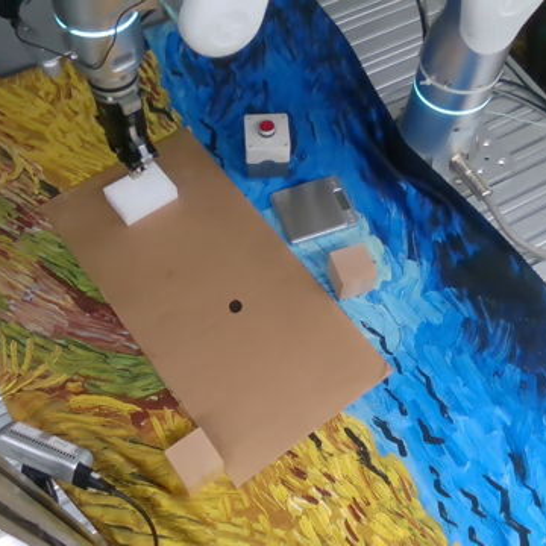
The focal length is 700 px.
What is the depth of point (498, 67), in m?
1.019
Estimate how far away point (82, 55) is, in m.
0.861
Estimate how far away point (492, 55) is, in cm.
98.4
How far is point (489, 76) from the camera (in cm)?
102.4
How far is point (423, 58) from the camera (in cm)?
105.4
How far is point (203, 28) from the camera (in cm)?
75.0
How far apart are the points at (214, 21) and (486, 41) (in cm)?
41.2
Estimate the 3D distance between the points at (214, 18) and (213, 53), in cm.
4.8
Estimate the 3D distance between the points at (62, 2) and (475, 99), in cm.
60.8
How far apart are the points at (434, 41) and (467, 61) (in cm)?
5.9
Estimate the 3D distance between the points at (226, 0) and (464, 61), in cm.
41.1
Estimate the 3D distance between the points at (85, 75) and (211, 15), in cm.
23.1
